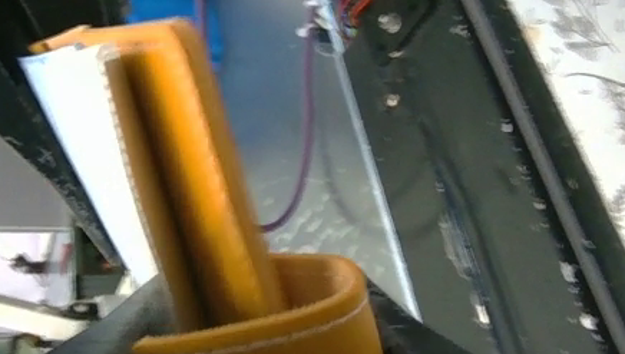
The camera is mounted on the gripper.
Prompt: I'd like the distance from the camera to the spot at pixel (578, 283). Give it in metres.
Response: ~0.317 m.

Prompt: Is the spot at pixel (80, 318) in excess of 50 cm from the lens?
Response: Yes.

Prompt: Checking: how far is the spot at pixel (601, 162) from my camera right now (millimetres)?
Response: ~309 mm.

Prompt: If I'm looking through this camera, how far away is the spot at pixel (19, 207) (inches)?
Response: ~85.8 in.

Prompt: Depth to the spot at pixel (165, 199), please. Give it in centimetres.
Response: ~9.9 cm.

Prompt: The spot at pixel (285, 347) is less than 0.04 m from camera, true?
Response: No.

